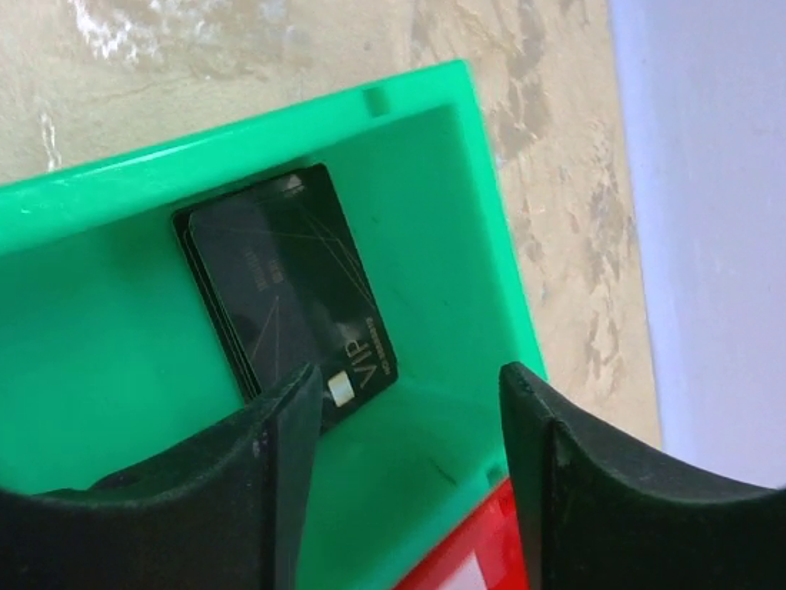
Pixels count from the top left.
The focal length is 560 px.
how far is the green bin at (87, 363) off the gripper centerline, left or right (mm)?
Should be 95 millimeters to the left.
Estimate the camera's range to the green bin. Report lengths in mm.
It's roughly 164 millimeters from the lens.
